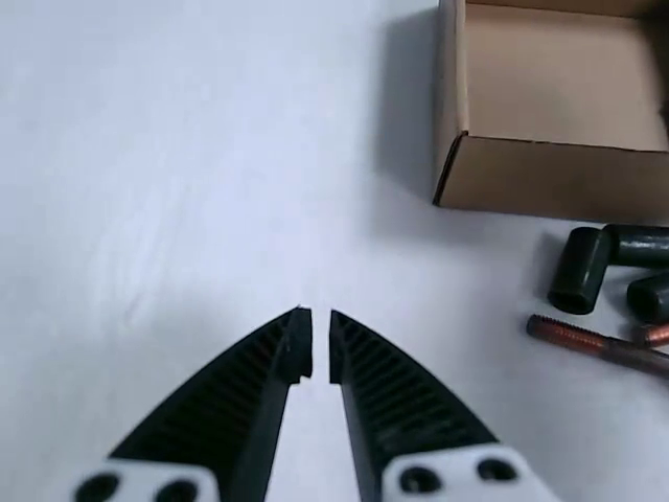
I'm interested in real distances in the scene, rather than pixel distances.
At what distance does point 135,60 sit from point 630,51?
287 millimetres

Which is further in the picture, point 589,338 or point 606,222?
point 606,222

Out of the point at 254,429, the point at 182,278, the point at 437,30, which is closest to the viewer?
the point at 254,429

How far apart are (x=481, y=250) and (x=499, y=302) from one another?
26 millimetres

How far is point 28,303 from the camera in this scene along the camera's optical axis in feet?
0.663

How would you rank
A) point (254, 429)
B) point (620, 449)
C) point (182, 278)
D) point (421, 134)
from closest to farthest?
point (254, 429), point (620, 449), point (182, 278), point (421, 134)

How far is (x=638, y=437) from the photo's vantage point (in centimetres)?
17.7

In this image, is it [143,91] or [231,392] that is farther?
[143,91]

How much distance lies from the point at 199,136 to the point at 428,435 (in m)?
0.207

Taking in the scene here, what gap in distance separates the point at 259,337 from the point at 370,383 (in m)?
0.031

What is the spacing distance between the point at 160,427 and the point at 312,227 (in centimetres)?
14.1

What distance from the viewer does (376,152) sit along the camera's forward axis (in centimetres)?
24.2

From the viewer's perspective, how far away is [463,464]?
0.252ft

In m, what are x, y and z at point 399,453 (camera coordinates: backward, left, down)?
(-0.081, -0.011, 0.034)

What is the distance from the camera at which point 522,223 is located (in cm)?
22.1

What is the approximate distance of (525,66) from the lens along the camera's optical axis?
267mm

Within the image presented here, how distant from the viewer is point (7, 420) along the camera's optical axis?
0.586 ft

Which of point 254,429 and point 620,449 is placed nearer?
point 254,429

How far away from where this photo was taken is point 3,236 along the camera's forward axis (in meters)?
0.218

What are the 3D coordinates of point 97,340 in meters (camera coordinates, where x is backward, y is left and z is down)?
(-0.194, 0.097, 0.036)

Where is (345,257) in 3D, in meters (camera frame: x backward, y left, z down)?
(-0.213, -0.005, 0.003)

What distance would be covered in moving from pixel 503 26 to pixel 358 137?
12.1 cm

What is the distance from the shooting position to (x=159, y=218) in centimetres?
22.3
